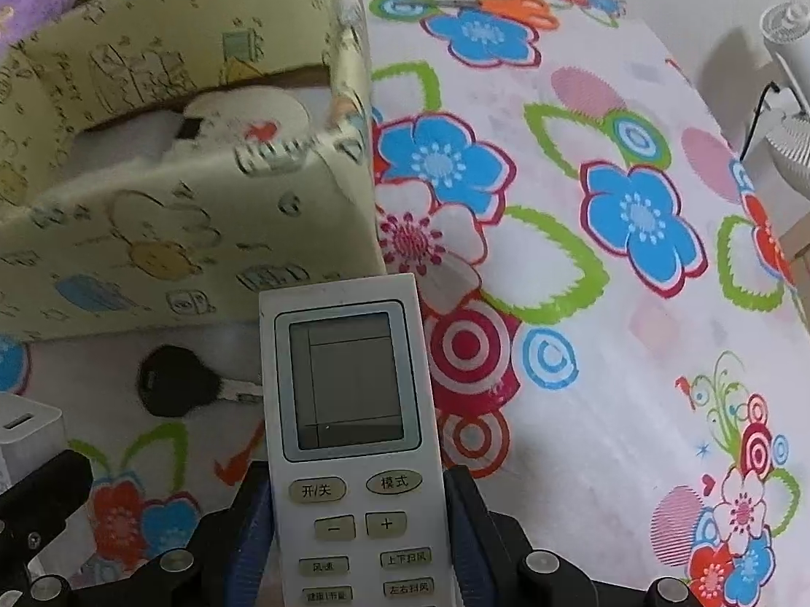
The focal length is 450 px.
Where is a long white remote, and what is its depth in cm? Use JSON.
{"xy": [356, 480], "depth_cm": 10.7}
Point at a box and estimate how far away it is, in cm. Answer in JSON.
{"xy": [259, 197], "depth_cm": 10.3}
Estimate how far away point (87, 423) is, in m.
0.182
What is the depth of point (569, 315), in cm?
18.1
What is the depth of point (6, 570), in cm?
7.1
